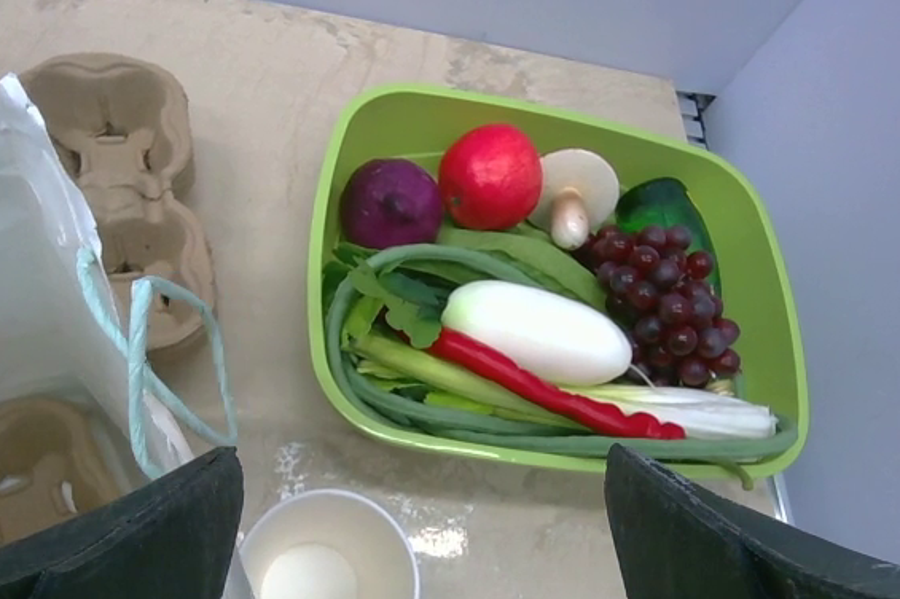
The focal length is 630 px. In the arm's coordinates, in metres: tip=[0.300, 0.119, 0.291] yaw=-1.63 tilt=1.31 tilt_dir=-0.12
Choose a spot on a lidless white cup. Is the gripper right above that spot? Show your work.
Lidless white cup: at (340, 520)
Spot straight below the gripper: (331, 590)
Gap right in the picture ≈ -0.002 m
Gap up in the picture ≈ 0.032 m
Picture right, in the arm's axes = (cos(yaw), sin(yaw)) = (cos(-1.63), sin(-1.63)) = (-0.059, -0.998)
Picture up, in the arm's axes = (-sin(yaw), cos(yaw)) = (0.998, -0.059)
Move = gap right · picture right + gap up · picture up = -0.002 · (-0.059, -0.998) + 0.032 · (0.998, -0.059) = (0.032, 0.000) m
Goal = tip + move = (0.300, 0.119) + (0.032, 0.000) = (0.332, 0.119) m
Distance to move = √(0.032² + 0.000²) = 0.032 m
Lined up (within 0.02 m)? 0.032 ≥ 0.02, so no
